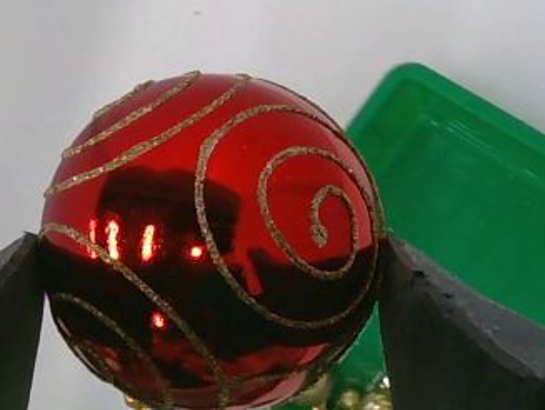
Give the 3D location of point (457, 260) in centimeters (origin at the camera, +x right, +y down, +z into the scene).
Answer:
(12.2, 3.7, 44.5)

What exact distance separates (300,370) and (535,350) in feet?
0.172

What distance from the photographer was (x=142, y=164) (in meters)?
0.120

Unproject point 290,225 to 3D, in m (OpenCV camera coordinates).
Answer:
(0.003, 0.004, 0.122)

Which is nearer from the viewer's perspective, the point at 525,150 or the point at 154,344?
the point at 154,344

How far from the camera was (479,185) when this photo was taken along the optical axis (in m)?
0.450

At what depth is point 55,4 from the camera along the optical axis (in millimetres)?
653

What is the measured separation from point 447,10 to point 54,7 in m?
0.398

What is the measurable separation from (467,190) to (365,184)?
33.4cm

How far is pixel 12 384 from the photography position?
0.381 feet

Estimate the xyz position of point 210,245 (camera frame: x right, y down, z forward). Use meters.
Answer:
(-0.011, 0.007, 0.117)

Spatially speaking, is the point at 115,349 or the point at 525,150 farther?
the point at 525,150

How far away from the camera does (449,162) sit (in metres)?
0.461

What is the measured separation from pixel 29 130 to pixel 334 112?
0.312m

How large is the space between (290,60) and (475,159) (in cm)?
16.9

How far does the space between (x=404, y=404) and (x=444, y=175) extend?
350 millimetres

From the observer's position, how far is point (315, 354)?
0.426 ft

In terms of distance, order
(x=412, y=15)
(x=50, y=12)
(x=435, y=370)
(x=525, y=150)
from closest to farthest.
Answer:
(x=435, y=370) < (x=525, y=150) < (x=412, y=15) < (x=50, y=12)

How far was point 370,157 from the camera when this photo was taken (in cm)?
45.6

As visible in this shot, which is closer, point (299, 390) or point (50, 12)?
point (299, 390)

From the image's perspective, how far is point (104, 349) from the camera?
12.6cm

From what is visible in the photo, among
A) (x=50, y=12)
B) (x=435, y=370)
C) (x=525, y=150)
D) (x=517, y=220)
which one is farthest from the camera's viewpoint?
(x=50, y=12)

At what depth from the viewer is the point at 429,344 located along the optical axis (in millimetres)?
113
